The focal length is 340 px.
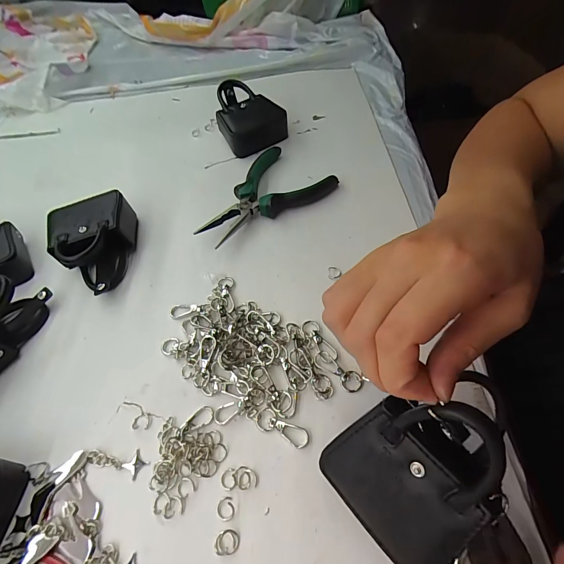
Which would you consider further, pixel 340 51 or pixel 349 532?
pixel 340 51

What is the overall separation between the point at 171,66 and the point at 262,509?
706mm

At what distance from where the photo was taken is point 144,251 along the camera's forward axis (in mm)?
352

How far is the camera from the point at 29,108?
53.9 centimetres

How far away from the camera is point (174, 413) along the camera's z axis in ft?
0.834

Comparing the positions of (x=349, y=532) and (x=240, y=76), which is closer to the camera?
(x=349, y=532)

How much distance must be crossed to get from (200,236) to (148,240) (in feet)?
0.199

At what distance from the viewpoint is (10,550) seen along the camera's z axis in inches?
8.20

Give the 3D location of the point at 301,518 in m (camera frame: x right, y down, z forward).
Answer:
(0.012, 0.146, 0.210)

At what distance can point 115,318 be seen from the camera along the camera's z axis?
0.308 meters

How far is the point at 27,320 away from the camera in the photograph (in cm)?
31.3

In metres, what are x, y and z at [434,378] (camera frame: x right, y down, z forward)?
(0.067, 0.042, 0.149)

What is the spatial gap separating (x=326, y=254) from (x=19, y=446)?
0.285 m

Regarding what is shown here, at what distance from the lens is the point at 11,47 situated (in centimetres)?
66.2

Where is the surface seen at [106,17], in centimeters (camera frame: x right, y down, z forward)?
(-36.0, -54.2, 70.0)

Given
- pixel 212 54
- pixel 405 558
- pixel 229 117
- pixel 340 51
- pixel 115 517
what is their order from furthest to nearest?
pixel 212 54 → pixel 340 51 → pixel 229 117 → pixel 115 517 → pixel 405 558

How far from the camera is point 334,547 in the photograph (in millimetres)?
201

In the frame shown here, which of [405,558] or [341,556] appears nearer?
[405,558]

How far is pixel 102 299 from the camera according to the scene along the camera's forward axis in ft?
1.055

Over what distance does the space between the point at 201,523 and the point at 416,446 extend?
14.3 cm

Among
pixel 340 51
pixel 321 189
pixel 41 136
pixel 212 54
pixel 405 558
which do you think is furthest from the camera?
pixel 212 54

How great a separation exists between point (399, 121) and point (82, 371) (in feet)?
1.471

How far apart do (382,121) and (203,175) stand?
24.0cm
